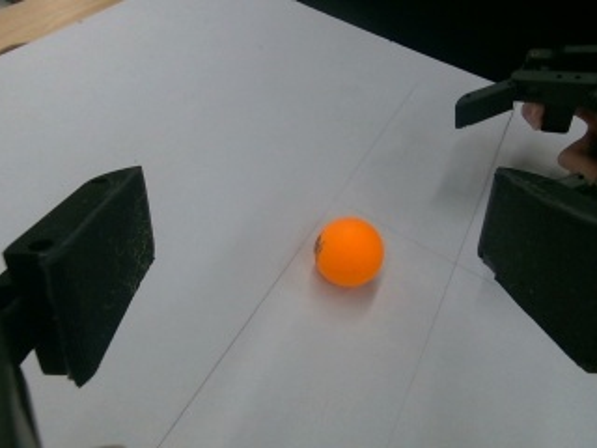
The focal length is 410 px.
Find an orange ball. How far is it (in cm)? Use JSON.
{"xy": [349, 251], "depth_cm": 22.0}
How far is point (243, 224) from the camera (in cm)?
26.3
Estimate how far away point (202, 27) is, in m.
0.406
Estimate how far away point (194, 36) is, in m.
0.395
